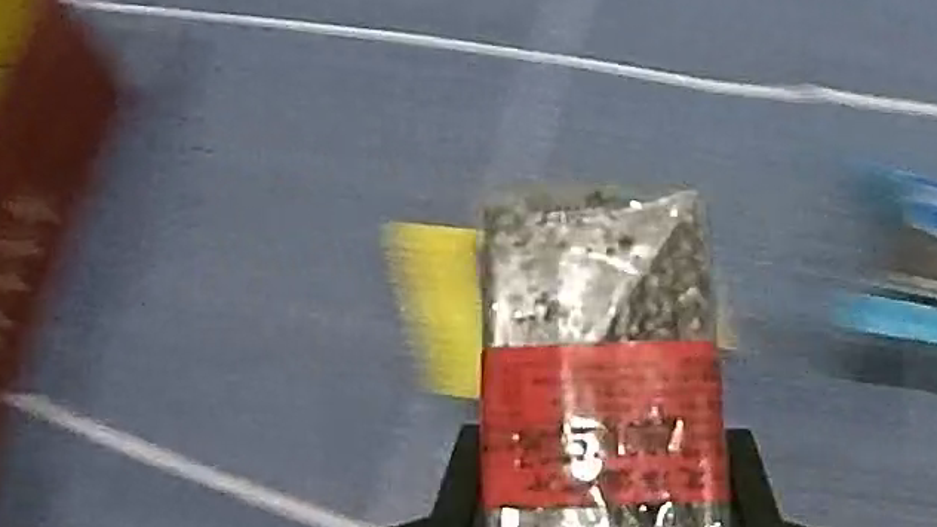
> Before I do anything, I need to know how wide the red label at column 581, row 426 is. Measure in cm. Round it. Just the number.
2
